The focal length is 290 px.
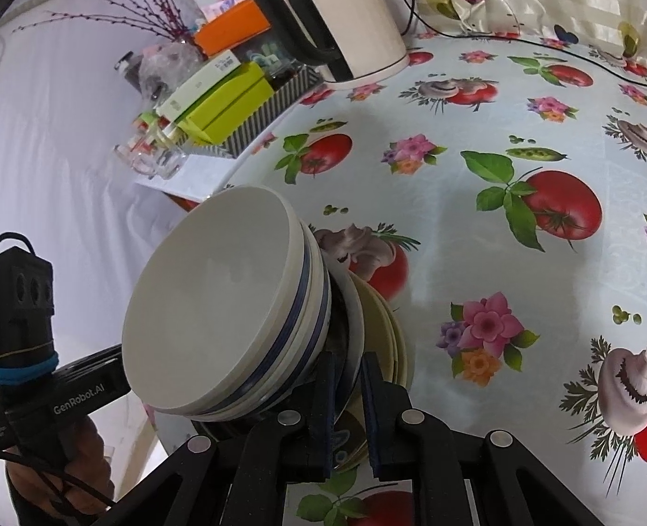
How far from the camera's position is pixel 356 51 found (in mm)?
320

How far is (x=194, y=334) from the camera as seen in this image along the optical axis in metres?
0.138

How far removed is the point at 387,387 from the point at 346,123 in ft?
1.043

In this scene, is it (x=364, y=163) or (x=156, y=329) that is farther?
(x=364, y=163)

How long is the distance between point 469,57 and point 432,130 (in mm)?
209

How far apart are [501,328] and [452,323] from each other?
3.1 cm

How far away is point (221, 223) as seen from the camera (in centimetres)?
14.3

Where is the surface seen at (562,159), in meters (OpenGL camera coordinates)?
(0.196, 0.093, -0.168)

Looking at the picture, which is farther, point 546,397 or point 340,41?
point 340,41

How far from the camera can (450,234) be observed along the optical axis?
189 mm

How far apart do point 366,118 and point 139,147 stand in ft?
1.800

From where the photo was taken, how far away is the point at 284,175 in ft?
1.069

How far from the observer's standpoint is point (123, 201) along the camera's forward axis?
0.855m

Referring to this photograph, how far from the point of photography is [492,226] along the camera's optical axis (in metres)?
0.176

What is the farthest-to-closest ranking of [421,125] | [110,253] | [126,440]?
[126,440]
[110,253]
[421,125]

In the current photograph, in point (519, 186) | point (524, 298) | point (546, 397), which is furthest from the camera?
point (519, 186)

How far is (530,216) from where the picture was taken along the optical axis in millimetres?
164

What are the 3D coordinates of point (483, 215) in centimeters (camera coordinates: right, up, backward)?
(11.4, 3.6, -18.3)

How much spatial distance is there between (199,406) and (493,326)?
0.157 metres

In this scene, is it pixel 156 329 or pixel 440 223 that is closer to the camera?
pixel 156 329

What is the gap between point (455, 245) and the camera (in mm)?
184

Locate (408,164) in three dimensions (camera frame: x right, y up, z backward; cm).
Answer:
(7.5, 9.0, -24.2)

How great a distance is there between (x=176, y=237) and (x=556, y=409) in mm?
237
